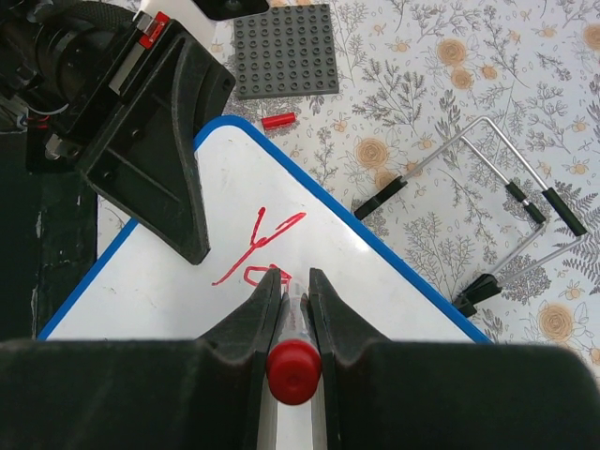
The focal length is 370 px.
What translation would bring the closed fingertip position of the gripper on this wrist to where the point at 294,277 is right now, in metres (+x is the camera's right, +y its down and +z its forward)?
(-0.002, 0.007, 0.050)

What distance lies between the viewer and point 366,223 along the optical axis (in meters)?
0.437

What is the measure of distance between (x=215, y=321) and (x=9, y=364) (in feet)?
0.591

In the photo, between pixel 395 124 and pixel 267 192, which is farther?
pixel 395 124

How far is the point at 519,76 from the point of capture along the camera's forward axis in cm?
47.9

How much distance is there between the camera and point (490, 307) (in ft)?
1.379

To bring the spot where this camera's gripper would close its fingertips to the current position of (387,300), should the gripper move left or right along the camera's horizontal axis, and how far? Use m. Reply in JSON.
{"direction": "right", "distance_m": 0.046}

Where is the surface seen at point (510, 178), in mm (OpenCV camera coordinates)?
(260, -62, 451)

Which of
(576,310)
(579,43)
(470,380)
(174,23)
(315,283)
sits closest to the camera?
(470,380)

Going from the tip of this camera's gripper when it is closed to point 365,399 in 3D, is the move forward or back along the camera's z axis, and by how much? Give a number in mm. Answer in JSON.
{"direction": "back", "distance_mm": 106}

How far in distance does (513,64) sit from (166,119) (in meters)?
0.478

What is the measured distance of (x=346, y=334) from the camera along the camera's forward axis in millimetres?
85

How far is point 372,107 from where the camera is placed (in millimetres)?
466

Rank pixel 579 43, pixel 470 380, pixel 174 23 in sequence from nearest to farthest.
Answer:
1. pixel 470 380
2. pixel 174 23
3. pixel 579 43

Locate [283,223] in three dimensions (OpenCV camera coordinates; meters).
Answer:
(-0.009, -0.003, 0.200)

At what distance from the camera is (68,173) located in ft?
1.461

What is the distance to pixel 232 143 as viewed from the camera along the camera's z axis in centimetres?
20.9

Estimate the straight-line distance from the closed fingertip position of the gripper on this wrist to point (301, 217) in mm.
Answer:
55

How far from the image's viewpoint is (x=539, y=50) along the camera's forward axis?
487mm

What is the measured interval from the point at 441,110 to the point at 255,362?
47.7 cm

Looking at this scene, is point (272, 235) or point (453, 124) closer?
point (272, 235)

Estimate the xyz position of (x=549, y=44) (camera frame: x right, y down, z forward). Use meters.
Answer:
(0.335, -0.248, 0.489)

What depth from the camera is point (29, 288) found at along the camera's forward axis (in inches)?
16.43

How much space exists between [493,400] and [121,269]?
0.230 meters

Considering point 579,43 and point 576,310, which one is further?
point 579,43

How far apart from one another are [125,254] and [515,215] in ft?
1.405
